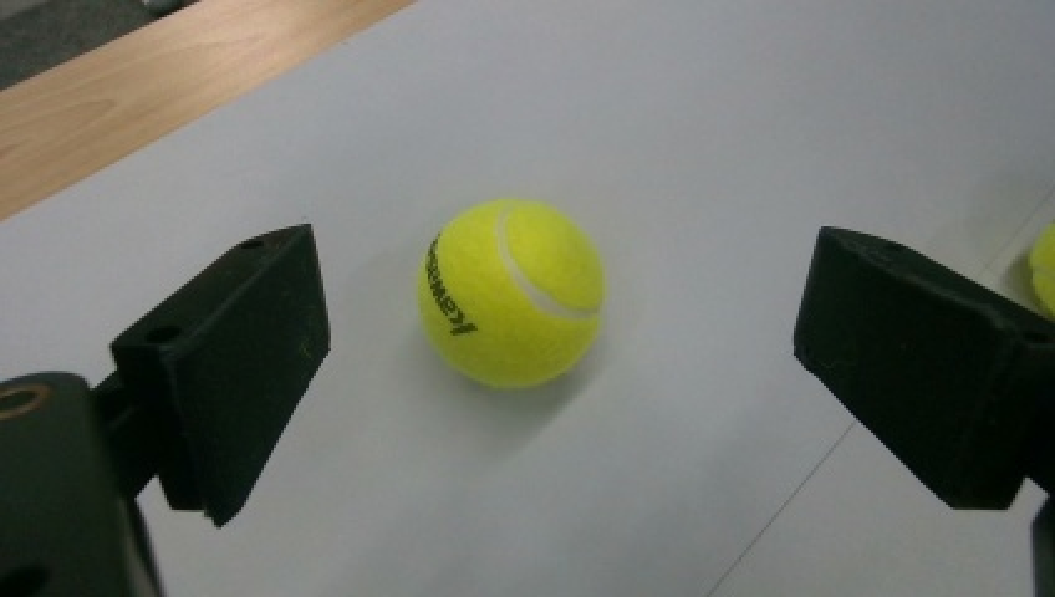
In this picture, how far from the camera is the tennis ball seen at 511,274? Looks like 165 millimetres.
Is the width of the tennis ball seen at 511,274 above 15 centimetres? No
